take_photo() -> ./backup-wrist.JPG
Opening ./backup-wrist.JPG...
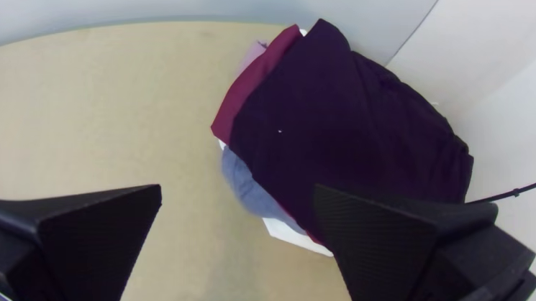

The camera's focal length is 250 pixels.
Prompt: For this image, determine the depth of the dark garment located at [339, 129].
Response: around 9.3 in

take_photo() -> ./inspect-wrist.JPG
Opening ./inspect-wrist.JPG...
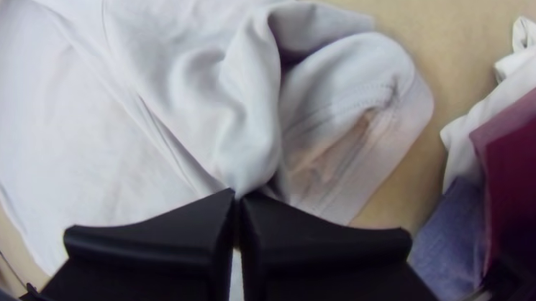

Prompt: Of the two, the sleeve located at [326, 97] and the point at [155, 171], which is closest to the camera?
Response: the sleeve located at [326, 97]

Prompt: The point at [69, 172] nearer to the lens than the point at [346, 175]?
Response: no

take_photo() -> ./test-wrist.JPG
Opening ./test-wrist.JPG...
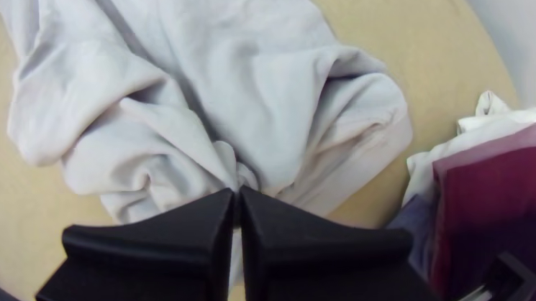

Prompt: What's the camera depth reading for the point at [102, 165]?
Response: around 4.7 in

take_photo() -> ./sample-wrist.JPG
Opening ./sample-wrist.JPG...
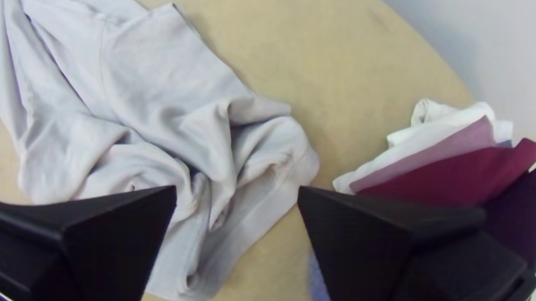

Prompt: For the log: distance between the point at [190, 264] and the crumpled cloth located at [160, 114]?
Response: around 5.1 in

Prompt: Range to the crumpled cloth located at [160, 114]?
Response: around 7.5 in

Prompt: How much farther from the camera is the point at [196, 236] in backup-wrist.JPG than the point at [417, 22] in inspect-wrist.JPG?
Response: 8.3 in

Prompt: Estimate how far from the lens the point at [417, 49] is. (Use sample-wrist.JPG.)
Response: around 11.1 in

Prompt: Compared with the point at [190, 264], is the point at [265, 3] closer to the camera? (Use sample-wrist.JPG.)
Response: no

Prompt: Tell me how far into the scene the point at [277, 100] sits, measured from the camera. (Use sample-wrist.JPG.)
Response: around 9.2 in

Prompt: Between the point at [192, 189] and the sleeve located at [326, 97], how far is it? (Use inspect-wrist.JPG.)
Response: around 4.1 in

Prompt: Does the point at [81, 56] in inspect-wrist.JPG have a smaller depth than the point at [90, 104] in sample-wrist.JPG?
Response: yes

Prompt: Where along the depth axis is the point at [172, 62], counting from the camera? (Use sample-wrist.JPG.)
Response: around 8.0 in

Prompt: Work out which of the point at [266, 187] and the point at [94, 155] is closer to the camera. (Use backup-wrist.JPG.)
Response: the point at [266, 187]

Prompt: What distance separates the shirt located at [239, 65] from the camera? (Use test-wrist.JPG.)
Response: around 5.7 in

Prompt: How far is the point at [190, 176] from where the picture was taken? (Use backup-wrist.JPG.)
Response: around 14.5 in

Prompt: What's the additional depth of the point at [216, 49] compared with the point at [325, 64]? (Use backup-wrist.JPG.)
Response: around 7.6 in

